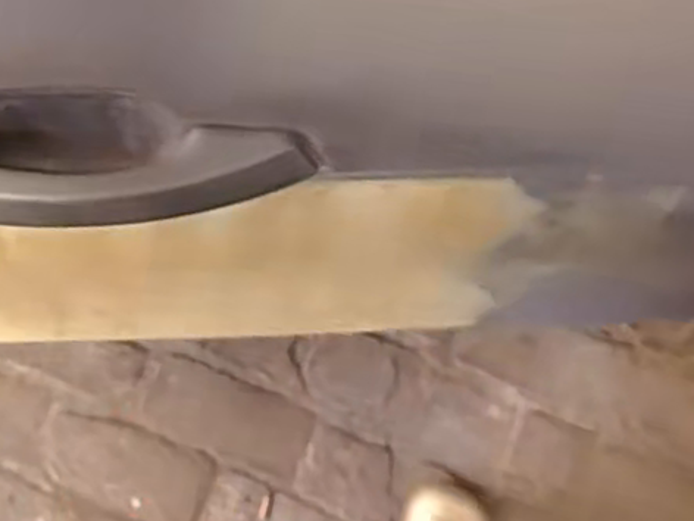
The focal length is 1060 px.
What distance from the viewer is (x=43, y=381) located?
139.4cm

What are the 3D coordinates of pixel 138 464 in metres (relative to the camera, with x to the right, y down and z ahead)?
(-0.286, 0.281, 1.419)

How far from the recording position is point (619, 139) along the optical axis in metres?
0.545

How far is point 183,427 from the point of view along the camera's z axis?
4.696 feet

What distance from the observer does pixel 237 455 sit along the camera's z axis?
1.435m

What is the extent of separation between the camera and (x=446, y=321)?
2.949 ft

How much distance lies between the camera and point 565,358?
4.888 feet

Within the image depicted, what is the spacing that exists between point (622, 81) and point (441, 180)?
0.308 ft

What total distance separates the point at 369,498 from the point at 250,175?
100.7 centimetres

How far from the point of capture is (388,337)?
1.460 metres

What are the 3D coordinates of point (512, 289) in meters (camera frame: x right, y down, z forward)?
(0.122, 0.024, 0.878)

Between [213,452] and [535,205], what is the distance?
925mm

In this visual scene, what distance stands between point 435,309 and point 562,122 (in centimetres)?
34.4

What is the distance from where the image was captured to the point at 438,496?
1.409 meters

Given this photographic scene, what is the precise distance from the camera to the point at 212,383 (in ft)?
4.721

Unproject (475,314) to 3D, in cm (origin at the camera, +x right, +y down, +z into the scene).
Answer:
(9.6, 4.5, 89.2)

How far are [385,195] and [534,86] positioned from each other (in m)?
0.089

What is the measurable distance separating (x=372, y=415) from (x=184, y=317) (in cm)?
66.2
